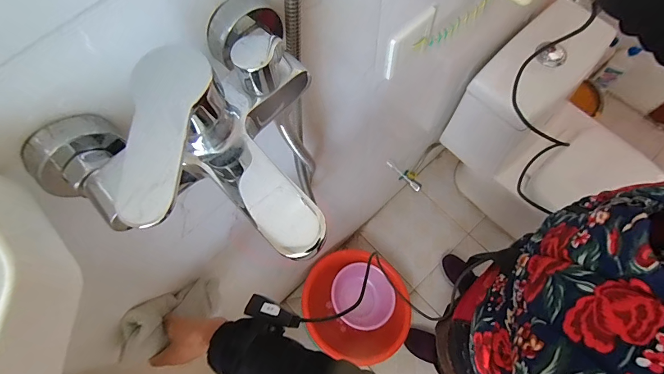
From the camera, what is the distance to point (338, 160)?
1.367 metres

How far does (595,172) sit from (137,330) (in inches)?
48.84

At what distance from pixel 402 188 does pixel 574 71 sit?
669 mm

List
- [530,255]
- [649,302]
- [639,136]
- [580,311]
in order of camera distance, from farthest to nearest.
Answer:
[639,136] → [530,255] → [580,311] → [649,302]

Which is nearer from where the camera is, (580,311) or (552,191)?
(580,311)

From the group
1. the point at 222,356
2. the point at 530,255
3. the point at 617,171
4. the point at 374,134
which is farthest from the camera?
the point at 374,134

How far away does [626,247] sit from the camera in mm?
202

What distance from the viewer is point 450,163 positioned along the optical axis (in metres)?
1.426

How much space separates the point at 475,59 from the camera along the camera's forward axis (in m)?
0.868

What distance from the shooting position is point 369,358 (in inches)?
43.22

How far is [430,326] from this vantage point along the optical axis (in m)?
1.244

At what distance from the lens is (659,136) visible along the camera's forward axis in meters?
1.508

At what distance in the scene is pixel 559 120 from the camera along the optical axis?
3.534 ft

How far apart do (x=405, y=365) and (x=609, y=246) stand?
116.1cm

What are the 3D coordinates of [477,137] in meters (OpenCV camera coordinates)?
(0.412, -0.139, 1.012)

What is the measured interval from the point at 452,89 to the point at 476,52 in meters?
0.118

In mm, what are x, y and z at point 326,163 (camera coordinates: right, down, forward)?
(-20, -90, 1365)

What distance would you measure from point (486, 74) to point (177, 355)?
90.1 centimetres

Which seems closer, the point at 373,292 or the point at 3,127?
the point at 3,127

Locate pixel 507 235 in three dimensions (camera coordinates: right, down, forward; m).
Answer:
(0.665, 0.185, 1.359)

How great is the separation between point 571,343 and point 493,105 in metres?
0.790

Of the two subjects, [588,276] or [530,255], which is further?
[530,255]

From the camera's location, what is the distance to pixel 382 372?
1199 millimetres
